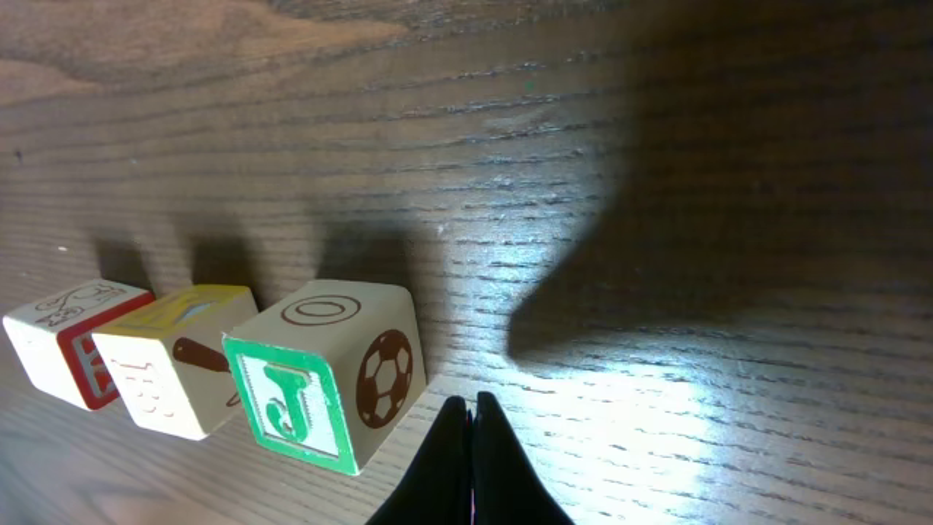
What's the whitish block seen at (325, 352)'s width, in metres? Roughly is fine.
0.04
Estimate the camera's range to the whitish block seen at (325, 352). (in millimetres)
88
